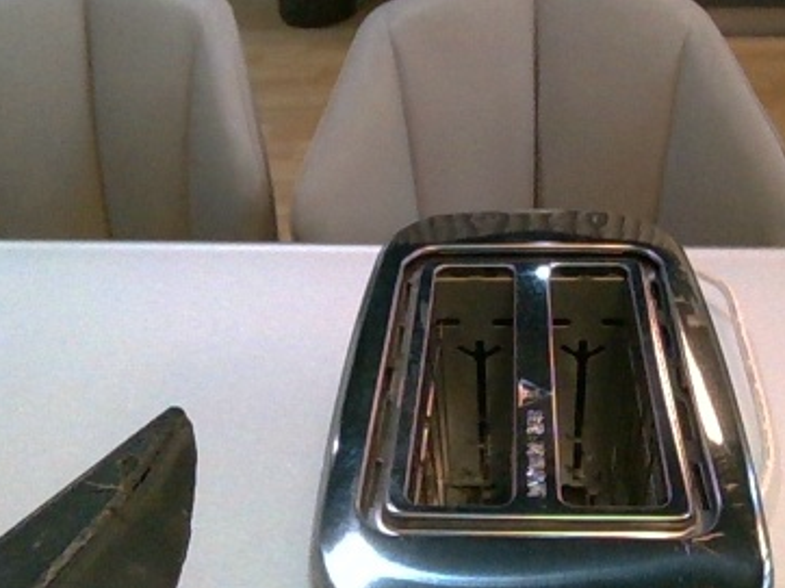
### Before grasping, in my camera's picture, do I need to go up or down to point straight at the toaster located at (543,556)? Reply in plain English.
Down, toward the toaster located at (543,556).

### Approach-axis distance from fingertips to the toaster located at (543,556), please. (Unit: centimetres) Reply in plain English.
The toaster located at (543,556): 11.5 centimeters.

